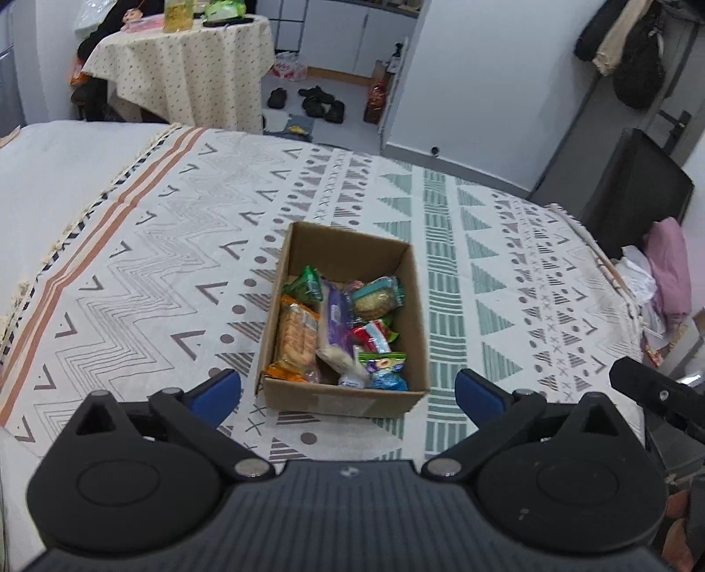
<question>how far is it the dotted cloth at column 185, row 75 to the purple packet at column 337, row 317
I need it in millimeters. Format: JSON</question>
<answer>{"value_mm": 804}</answer>
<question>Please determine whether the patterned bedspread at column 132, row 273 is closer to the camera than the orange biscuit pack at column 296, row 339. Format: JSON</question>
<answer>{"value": false}</answer>
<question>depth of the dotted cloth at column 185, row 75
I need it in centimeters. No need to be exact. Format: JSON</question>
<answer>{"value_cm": 66}</answer>
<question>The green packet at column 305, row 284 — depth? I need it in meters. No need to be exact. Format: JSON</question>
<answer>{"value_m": 0.36}</answer>
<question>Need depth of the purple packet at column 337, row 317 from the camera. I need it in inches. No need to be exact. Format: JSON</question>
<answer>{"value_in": 14}</answer>
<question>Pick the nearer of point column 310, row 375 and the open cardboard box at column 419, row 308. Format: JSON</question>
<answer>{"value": "point column 310, row 375"}</answer>
